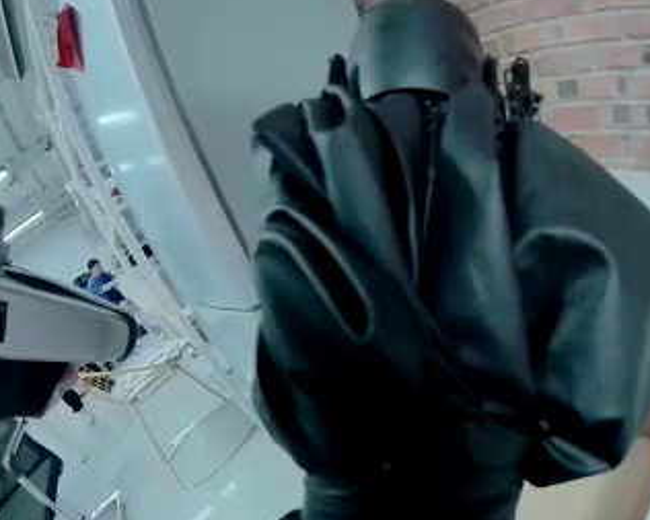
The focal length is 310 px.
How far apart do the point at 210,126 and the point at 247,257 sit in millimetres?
230

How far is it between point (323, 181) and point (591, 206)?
0.212ft

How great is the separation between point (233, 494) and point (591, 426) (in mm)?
1342

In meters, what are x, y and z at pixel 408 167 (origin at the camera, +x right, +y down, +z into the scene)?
(0.019, -0.023, 0.076)

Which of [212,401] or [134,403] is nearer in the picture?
[134,403]

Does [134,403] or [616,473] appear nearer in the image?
[616,473]

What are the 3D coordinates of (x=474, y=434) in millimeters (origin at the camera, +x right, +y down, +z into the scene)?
(35, 40, 59)

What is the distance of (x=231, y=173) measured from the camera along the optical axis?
569 millimetres

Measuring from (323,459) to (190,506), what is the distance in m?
1.46

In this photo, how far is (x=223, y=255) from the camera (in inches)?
22.02

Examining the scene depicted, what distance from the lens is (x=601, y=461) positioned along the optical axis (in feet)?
0.16

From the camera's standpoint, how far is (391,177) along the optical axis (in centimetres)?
7.6

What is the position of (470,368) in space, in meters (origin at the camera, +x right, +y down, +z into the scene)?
(0.033, 0.024, 0.064)

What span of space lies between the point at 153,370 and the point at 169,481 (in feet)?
2.03

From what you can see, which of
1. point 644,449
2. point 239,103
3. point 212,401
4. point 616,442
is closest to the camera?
point 616,442

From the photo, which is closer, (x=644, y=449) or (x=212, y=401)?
(x=644, y=449)

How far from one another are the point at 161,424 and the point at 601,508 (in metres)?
2.06

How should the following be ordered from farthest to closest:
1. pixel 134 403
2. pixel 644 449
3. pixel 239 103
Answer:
pixel 134 403
pixel 239 103
pixel 644 449

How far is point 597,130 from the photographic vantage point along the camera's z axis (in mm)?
498

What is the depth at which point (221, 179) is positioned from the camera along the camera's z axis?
559 millimetres

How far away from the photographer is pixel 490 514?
5.2cm

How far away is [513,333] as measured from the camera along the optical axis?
0.202ft

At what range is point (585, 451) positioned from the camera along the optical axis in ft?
0.16
